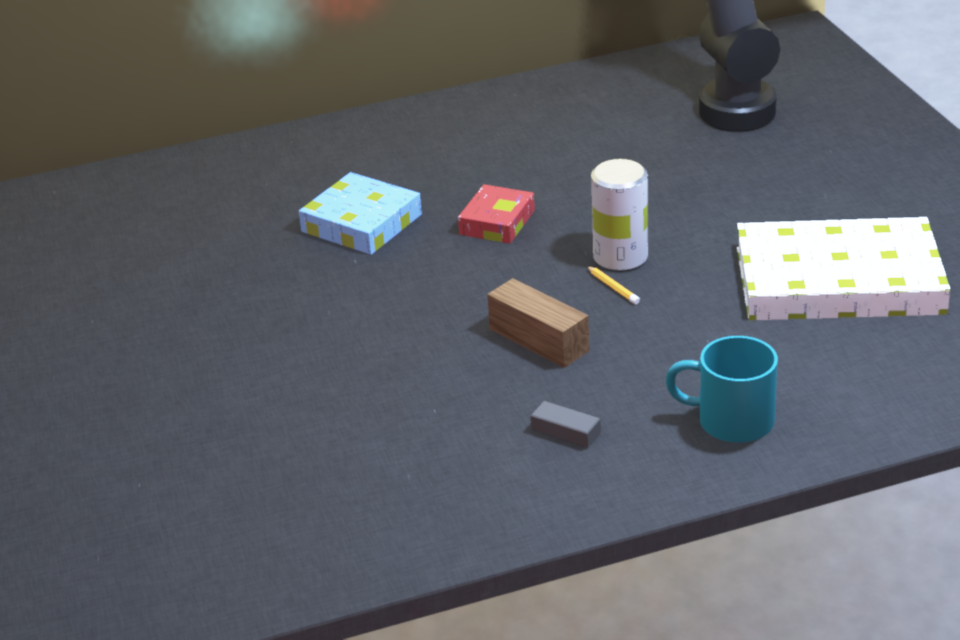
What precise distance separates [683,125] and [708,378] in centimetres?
67.3

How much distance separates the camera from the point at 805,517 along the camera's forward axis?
2990 mm

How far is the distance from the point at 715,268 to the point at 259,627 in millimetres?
759

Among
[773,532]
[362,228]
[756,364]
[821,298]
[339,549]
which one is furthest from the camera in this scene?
[773,532]

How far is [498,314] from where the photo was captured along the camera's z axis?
6.816ft

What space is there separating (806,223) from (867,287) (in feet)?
0.493

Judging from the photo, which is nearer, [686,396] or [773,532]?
[686,396]

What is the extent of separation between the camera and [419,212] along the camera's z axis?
2.314 m

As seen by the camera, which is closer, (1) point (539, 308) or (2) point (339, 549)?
(2) point (339, 549)

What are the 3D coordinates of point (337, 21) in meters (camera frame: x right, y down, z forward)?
(-0.195, -0.409, 2.488)

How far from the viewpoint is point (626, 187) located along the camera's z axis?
211.6 centimetres

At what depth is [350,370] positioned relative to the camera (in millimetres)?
2053

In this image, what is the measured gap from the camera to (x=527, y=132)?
2480mm

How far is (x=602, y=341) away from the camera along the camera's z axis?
207.1 cm

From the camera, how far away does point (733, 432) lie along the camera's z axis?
1901mm

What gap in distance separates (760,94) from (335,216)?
2.026 ft

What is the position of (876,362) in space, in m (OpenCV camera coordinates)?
(0.439, 0.047, 2.008)
